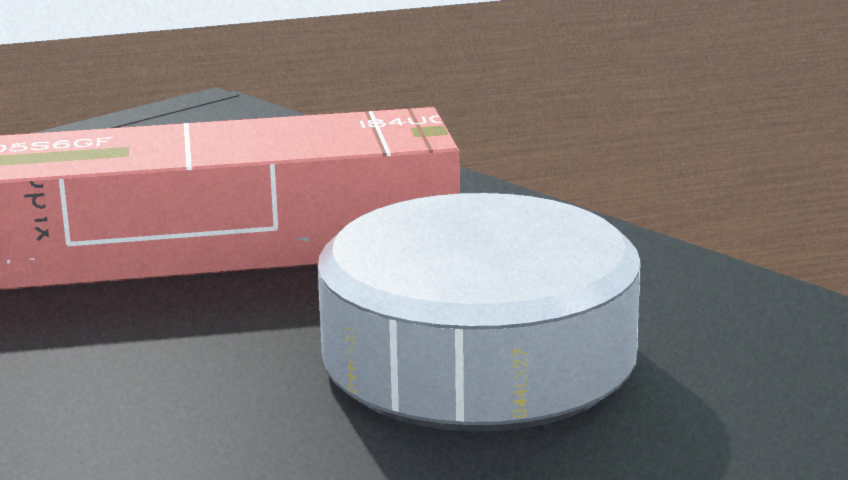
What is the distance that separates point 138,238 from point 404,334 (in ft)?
0.426

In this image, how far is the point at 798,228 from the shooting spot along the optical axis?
3.566 m

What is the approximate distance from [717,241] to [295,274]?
10.165ft

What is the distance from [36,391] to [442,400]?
11.2 centimetres

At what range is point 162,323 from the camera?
45.3 cm

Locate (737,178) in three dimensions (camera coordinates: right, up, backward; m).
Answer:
(0.780, 0.153, -3.885)

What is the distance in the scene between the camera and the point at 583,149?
4.115 m

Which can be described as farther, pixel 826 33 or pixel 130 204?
pixel 826 33

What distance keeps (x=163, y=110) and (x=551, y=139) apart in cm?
358.6

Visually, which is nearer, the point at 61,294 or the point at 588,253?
the point at 588,253

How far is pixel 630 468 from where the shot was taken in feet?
1.219

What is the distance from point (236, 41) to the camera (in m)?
5.223

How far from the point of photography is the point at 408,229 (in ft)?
1.386

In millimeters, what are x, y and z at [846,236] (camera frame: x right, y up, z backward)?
(952, 8, -3516)

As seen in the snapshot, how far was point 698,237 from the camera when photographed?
138.87 inches

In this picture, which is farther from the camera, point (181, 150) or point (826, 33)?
point (826, 33)

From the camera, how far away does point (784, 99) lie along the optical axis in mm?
4495

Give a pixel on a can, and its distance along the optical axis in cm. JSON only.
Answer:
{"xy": [479, 310], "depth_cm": 37.6}
